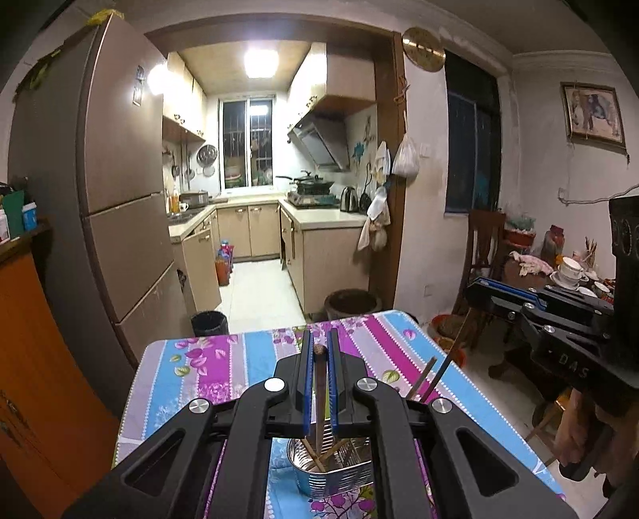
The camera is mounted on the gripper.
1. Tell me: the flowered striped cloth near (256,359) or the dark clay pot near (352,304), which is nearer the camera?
flowered striped cloth
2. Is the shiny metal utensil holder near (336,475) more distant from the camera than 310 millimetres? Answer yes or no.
no
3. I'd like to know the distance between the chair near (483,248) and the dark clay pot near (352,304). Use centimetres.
119
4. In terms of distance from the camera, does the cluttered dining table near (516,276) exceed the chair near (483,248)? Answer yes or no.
no
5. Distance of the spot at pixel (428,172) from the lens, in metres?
1.37
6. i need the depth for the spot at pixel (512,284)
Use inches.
35
